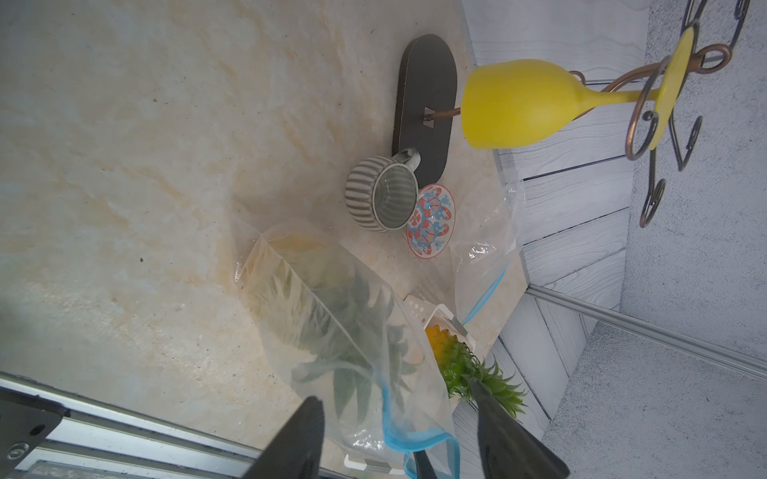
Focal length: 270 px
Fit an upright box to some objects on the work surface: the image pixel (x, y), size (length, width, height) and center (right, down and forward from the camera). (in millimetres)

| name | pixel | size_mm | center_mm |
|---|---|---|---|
| striped ceramic mug | [393, 166] | [103, 99, 74] | [-8, -69, 399] |

